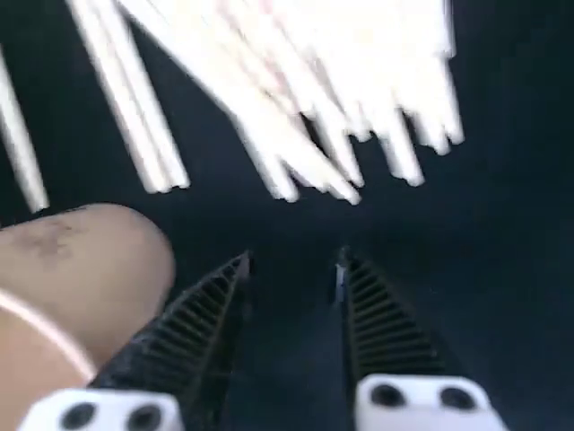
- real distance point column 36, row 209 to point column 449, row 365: 152 millimeters
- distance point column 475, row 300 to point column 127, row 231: 141 millimeters
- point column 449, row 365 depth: 86 millimeters
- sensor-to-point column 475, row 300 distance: 170 millimeters
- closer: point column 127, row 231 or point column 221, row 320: point column 221, row 320
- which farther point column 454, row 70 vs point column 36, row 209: point column 36, row 209
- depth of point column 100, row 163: 149 millimeters
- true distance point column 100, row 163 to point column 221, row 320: 82 millimeters
